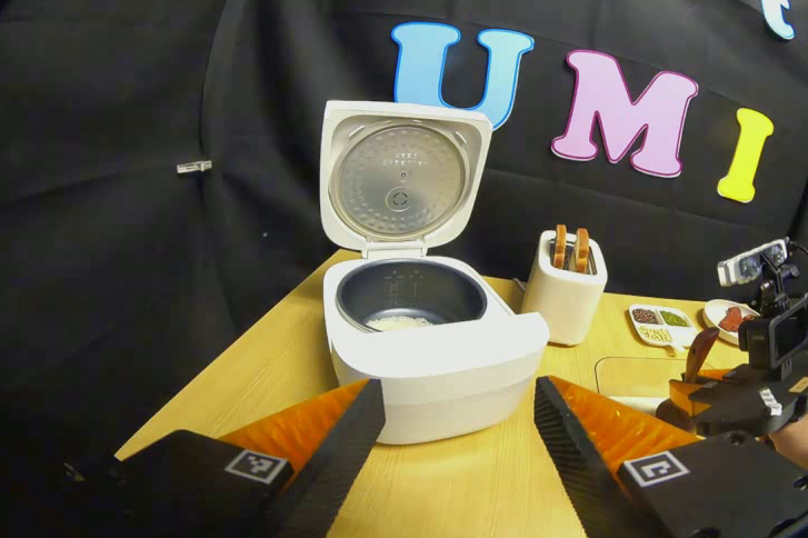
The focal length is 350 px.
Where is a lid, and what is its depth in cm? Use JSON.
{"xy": [402, 150], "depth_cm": 46.1}
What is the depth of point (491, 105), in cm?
76.3
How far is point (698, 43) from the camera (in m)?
0.648
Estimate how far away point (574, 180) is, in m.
0.810
